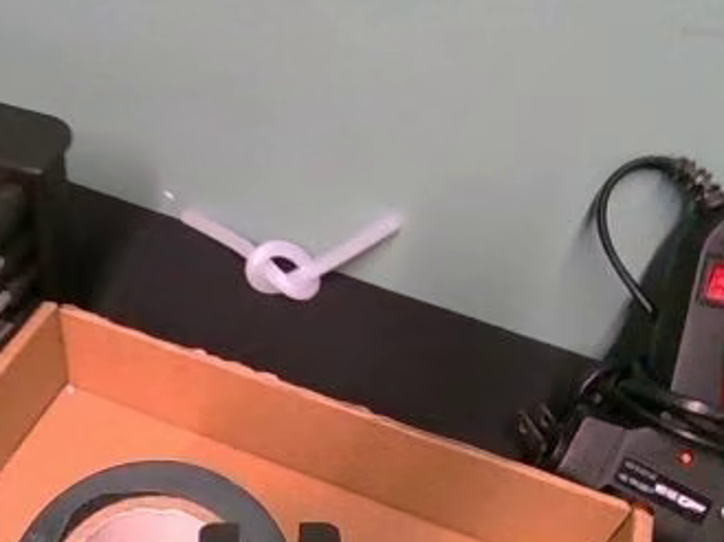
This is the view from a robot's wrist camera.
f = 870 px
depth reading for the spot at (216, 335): 0.346 meters
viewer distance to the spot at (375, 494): 0.297 meters
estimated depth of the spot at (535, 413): 0.322 meters
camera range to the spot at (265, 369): 0.336 meters
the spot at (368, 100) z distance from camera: 0.324 meters
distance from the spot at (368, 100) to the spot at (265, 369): 0.109 meters
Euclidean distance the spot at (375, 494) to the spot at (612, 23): 0.168 meters
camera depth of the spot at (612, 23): 0.275 meters
